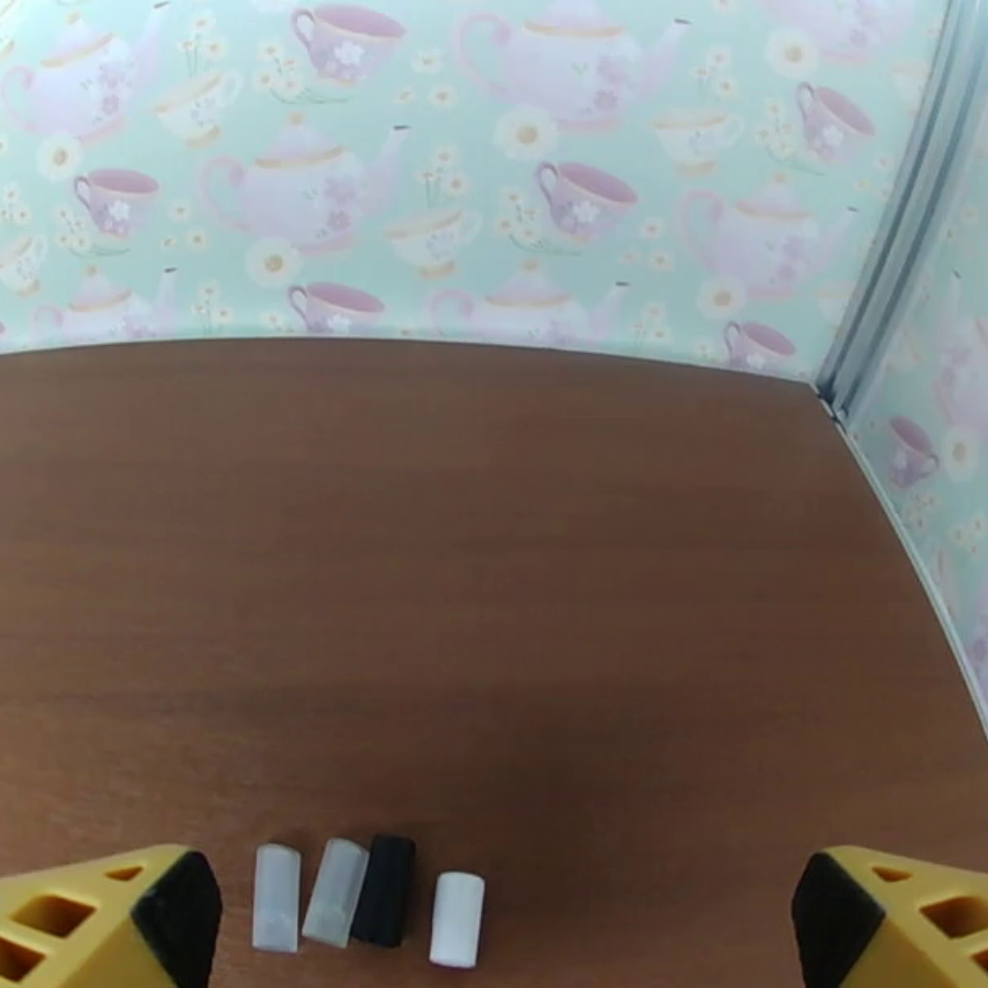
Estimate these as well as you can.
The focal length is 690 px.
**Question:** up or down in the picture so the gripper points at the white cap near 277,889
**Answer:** Down

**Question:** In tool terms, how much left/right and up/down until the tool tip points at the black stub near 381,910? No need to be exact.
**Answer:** 5 centimeters to the left, 11 centimeters down

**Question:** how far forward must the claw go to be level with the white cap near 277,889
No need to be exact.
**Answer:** 6 centimeters

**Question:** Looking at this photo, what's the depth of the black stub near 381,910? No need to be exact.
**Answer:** 19 centimeters

